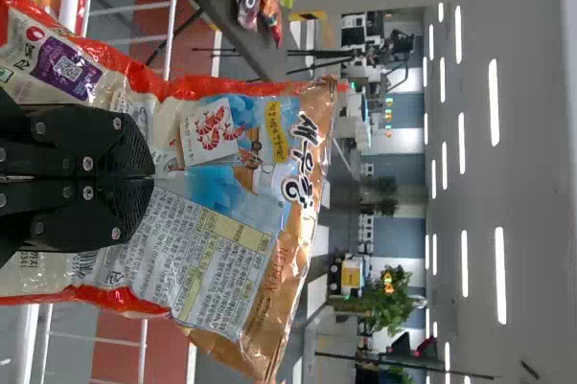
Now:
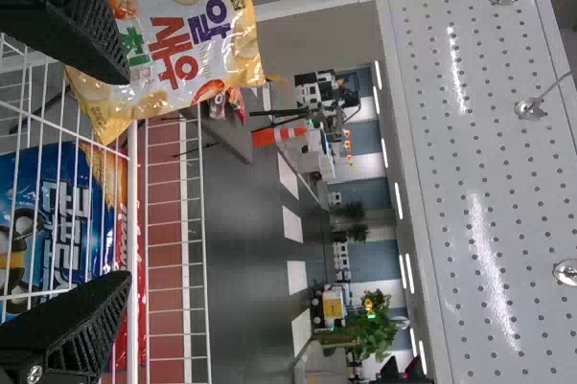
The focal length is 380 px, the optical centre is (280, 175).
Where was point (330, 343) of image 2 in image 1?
[343, 310]
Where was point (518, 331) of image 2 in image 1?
out of view
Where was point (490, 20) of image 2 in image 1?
out of view
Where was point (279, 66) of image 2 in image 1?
[327, 0]
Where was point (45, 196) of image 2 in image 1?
out of view
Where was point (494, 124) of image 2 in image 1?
out of view
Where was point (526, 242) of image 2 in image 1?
out of view
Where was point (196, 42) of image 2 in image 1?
out of view
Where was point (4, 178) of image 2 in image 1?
out of view
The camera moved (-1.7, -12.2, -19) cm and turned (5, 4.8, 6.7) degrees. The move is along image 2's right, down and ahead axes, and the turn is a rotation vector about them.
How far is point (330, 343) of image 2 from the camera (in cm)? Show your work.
Match in image 1: (343, 310)
Lens distortion: small
With the camera's turn undone = (343, 310) rotated by (-5, -4.8, -6.7) degrees = (330, 340)
Disparity in y = 340 − 343 = -3 px, too small to triangulate
Depth ≈ 628.5 cm
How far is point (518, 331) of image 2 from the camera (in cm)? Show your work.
Match in image 1: out of view, so can't triangulate
Depth ≈ 37.2 cm
